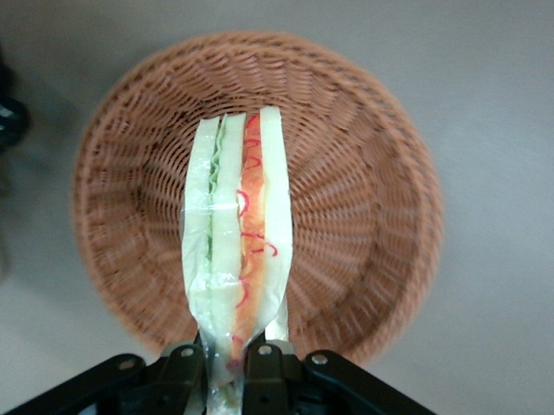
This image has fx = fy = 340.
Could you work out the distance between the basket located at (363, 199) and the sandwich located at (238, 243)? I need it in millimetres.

174 millimetres.

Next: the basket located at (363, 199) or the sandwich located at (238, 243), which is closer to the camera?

The sandwich.

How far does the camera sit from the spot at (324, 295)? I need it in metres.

0.314 metres.

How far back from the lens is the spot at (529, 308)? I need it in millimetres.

306 millimetres.

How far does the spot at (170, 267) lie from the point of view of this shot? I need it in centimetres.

32.3 centimetres.

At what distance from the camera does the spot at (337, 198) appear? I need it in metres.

0.286 metres.

